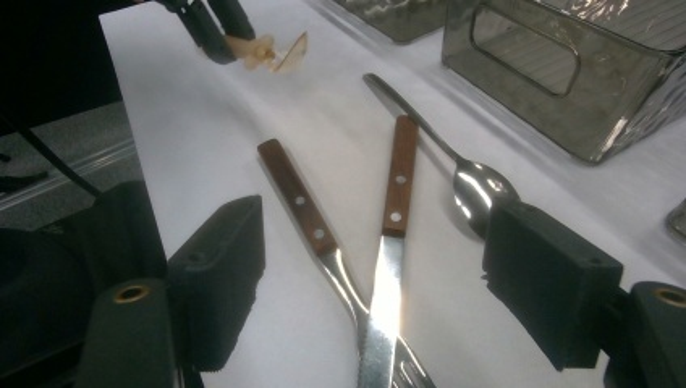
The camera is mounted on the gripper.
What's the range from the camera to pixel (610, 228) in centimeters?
19.0
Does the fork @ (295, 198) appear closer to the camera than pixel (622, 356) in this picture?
no
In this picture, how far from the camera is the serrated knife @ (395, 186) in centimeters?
21.0
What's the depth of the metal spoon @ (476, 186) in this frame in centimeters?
20.3
